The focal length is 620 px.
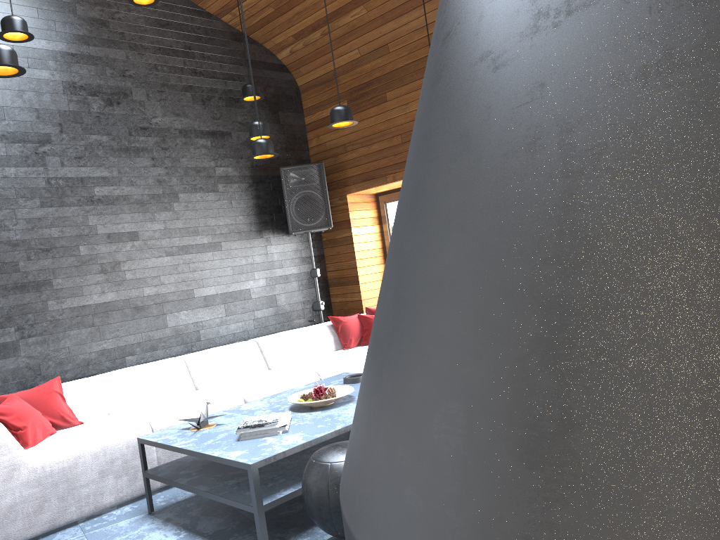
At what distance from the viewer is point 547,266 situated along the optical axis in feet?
1.66

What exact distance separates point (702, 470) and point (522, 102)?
1.10 feet

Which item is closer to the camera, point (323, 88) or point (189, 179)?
point (189, 179)

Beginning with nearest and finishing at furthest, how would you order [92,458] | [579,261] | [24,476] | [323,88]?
[579,261] → [24,476] → [92,458] → [323,88]

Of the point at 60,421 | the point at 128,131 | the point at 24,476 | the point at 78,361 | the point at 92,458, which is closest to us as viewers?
the point at 24,476

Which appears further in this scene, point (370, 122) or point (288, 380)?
point (370, 122)

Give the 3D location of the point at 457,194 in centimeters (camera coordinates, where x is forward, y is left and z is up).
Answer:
(62, -10, 7)

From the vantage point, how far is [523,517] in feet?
1.55

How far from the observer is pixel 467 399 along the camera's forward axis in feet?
1.78

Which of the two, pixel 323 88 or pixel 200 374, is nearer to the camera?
pixel 200 374

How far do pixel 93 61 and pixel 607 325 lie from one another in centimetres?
591

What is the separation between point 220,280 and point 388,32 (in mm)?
2917

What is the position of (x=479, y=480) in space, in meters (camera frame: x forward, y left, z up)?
(0.51, -0.10, -0.17)

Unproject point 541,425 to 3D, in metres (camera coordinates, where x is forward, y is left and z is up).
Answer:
(0.48, -0.14, -0.12)

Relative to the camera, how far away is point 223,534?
306 centimetres

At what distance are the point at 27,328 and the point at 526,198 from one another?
5.19 meters

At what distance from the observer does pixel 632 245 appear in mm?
460

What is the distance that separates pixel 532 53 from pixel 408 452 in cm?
39

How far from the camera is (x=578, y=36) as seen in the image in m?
0.54

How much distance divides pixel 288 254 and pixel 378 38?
241 cm

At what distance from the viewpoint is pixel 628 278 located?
456mm

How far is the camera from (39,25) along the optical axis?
5177 millimetres

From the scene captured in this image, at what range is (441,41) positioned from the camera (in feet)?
2.45
